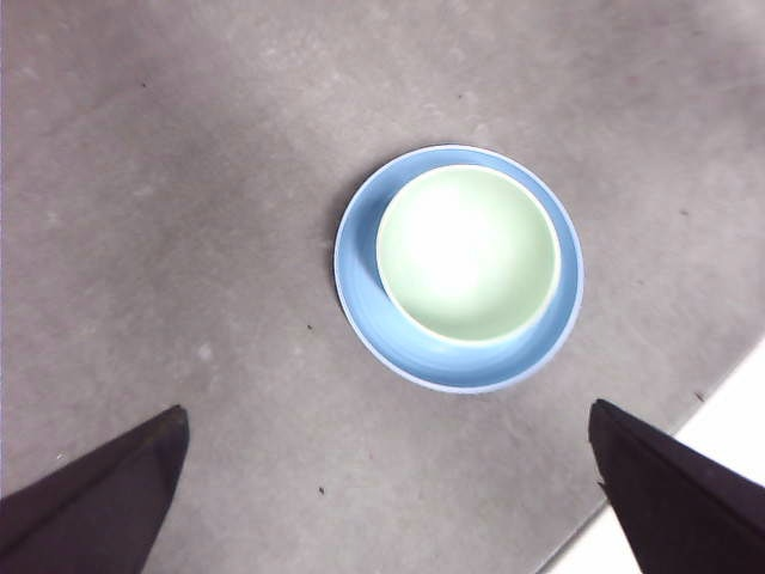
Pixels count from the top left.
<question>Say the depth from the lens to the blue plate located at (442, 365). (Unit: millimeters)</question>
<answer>It's 427 mm away.</answer>
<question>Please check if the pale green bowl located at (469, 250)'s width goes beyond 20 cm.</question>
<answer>no</answer>
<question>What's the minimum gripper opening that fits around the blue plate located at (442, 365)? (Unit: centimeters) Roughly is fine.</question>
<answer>I'd estimate 20 cm.</answer>
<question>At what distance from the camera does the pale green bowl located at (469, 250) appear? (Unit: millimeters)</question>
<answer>The pale green bowl located at (469, 250) sits about 454 mm away.</answer>
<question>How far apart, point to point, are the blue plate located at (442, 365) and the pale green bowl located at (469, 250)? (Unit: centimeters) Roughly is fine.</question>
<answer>My estimate is 10 cm.</answer>
